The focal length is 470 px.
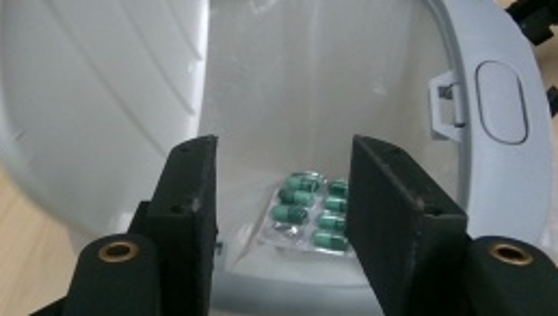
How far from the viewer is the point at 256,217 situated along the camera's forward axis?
0.273 meters

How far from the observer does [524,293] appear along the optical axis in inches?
2.47

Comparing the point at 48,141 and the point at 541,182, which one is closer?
the point at 48,141

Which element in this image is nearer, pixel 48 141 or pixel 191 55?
pixel 48 141

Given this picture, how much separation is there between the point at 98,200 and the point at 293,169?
18.6 centimetres

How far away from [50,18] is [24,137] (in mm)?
34

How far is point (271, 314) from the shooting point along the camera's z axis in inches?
7.23

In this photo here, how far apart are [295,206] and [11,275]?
31.5 cm

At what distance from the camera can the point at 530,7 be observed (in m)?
0.422

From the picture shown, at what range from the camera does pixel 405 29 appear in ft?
0.848

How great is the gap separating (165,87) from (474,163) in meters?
0.137

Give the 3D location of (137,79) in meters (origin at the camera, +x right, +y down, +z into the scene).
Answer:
(-0.055, -0.031, 0.176)

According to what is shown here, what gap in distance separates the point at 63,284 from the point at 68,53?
361 millimetres

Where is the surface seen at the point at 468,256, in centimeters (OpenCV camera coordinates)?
(2.8, 1.5, 7.3)

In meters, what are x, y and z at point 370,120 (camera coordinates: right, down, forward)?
(0.055, -0.023, 0.291)

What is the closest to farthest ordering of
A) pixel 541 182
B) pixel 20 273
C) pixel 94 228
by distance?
pixel 94 228, pixel 541 182, pixel 20 273

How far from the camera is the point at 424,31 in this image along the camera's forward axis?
0.249 meters

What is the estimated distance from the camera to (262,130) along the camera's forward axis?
0.991 feet

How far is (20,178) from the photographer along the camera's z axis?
10.4 centimetres

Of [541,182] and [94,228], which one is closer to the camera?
[94,228]

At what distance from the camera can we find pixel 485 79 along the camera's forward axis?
21.7cm

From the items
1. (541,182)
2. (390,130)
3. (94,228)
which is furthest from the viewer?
(390,130)

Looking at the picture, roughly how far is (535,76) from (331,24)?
10.6cm
